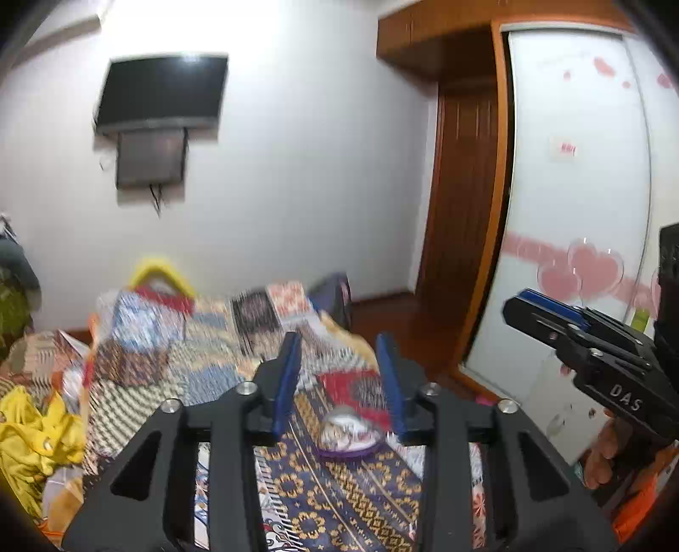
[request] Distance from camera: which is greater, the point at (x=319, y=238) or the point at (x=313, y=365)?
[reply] the point at (x=319, y=238)
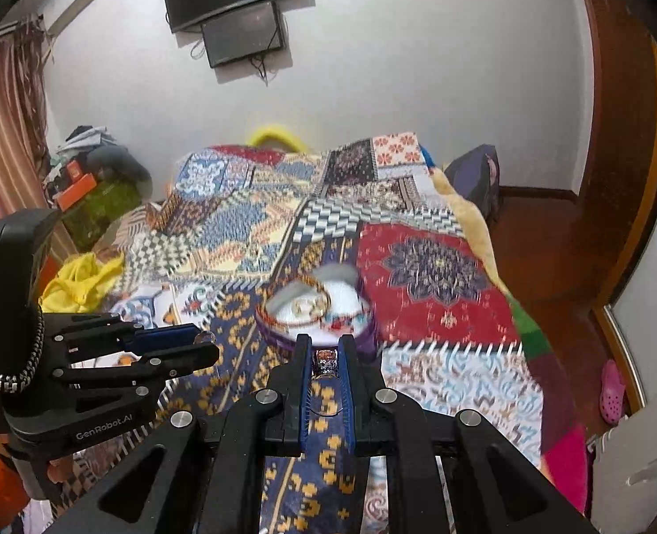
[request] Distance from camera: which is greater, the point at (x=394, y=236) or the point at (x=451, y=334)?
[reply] the point at (x=394, y=236)
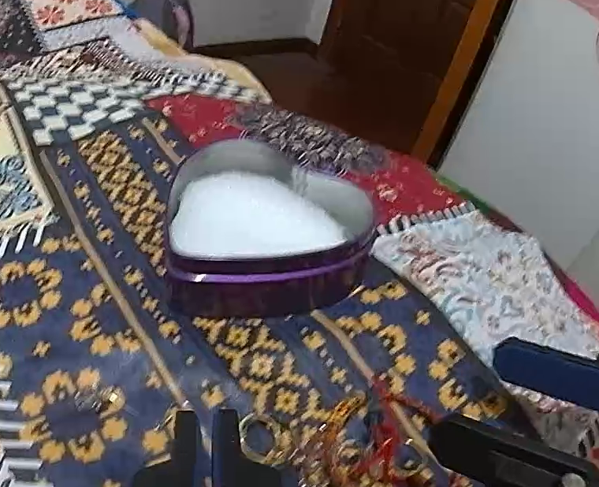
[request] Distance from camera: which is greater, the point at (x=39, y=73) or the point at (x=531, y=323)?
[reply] the point at (x=39, y=73)
